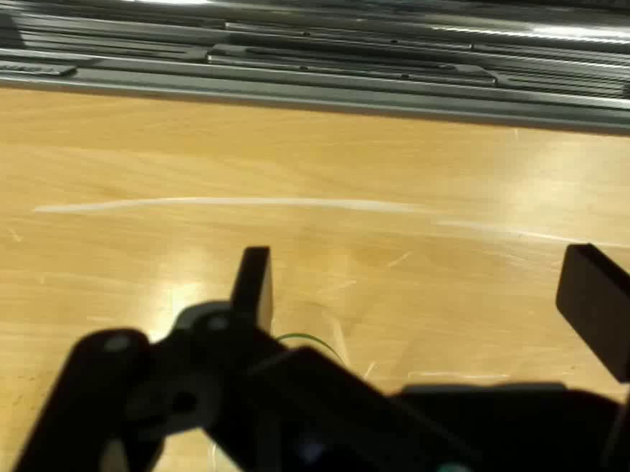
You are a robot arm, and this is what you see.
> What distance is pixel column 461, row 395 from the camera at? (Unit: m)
About 0.094 meters
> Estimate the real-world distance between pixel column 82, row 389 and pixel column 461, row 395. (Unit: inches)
About 2.7 inches
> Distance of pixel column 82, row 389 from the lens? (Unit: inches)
About 3.7 inches
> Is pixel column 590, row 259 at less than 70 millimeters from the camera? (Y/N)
N
